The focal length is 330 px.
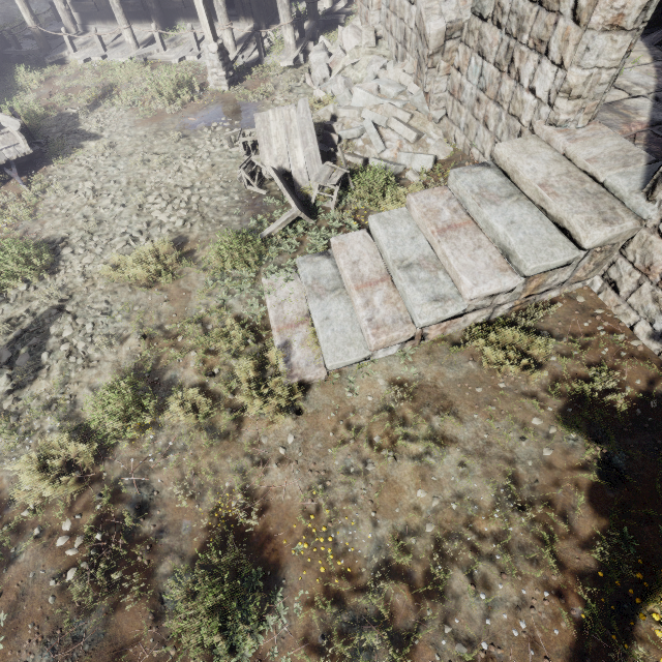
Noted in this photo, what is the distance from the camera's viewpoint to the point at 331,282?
5957mm

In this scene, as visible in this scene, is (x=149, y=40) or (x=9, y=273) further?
(x=149, y=40)

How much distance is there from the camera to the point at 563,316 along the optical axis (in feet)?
16.9

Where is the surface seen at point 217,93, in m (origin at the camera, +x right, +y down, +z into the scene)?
(-3.89, -8.15, 11.36)

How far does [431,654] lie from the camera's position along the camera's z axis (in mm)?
3684

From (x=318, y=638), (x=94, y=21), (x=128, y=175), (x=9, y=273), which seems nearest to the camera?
(x=318, y=638)

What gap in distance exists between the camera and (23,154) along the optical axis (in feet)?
29.5

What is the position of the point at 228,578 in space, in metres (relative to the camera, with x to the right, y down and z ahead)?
(-1.34, 3.22, 4.31)

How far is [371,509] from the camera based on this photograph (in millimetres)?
4496

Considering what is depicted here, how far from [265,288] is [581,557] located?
5.90 m

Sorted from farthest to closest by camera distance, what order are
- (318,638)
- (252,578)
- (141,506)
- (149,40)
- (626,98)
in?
1. (149,40)
2. (626,98)
3. (141,506)
4. (252,578)
5. (318,638)

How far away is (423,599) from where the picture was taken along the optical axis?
3930 mm

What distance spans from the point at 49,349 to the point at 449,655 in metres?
7.57

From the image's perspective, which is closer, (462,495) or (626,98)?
(462,495)

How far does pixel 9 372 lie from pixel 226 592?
5.23 metres

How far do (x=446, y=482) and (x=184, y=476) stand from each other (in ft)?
12.4

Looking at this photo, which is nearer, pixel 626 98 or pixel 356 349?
pixel 356 349

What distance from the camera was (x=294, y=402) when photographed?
5.34 m

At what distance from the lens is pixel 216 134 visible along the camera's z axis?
980cm

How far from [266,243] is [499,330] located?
4689 millimetres

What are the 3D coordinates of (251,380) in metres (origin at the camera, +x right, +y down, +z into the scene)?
(-1.30, 0.81, 5.45)

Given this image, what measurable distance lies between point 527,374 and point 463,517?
2151 mm

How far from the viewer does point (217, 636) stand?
4059 millimetres
